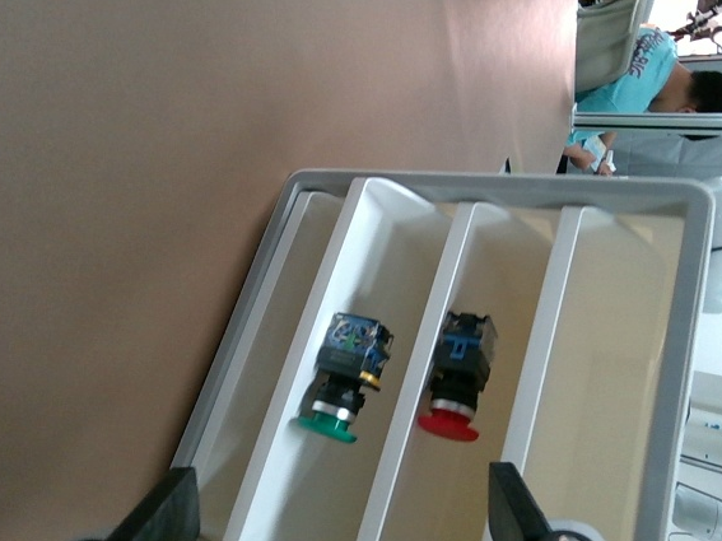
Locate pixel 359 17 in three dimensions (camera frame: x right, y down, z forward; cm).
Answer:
(-0.1, -22.7, 45.0)

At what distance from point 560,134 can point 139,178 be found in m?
1.215

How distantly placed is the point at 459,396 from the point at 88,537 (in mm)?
239

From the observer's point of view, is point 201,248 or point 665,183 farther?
point 201,248

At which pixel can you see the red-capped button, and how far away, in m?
(455, 378), 0.303 m

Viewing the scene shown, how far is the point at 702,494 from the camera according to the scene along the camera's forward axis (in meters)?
1.401

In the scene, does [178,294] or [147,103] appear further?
[178,294]

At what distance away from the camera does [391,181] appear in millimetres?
334

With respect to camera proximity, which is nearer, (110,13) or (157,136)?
(110,13)

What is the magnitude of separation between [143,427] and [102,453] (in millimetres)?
28

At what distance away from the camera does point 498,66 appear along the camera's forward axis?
78.9cm

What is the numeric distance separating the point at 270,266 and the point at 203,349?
0.076 m

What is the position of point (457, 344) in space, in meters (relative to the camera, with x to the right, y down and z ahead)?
(0.061, 0.047, 0.310)

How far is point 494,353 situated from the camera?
1.086 feet

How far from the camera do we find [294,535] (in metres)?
0.303

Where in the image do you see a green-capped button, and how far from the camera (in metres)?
(343, 383), 0.308 metres

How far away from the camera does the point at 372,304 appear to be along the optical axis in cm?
35.7

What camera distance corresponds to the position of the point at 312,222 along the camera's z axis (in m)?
0.378

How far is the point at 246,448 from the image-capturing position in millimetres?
335
